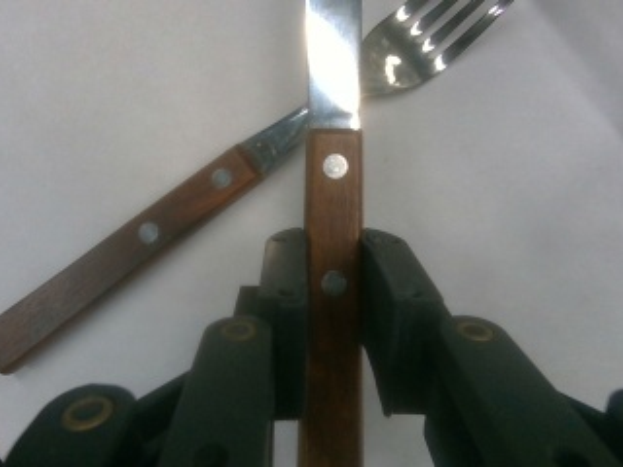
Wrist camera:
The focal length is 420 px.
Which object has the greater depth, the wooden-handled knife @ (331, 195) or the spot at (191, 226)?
the spot at (191, 226)
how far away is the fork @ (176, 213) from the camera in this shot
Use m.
0.126 m
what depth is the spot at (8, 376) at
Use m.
0.130 m
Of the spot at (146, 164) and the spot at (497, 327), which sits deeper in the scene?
the spot at (146, 164)
